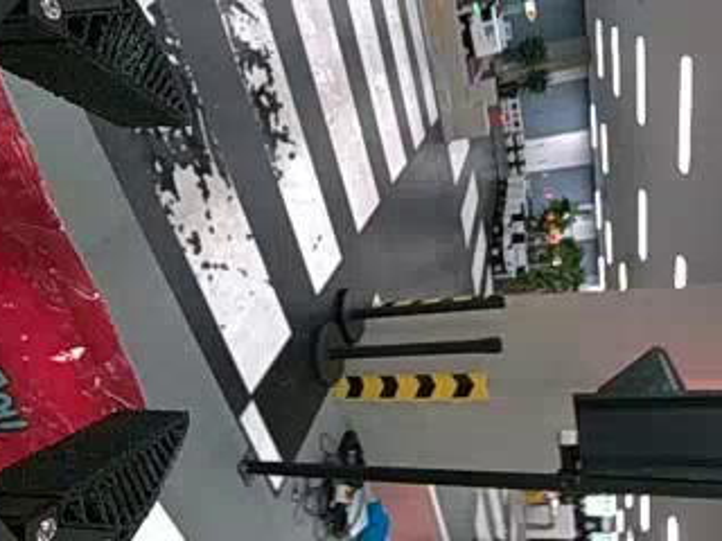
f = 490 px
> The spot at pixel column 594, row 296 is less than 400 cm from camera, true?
yes
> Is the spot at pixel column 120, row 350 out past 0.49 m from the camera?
no
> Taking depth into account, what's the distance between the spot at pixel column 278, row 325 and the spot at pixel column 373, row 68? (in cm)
Just about 242.1 cm.
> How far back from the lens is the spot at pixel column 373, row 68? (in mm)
3721 mm or so.
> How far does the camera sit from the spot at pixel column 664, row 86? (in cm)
Looks like 588.9 cm.
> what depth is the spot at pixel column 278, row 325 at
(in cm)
Roughly 215.2 cm.
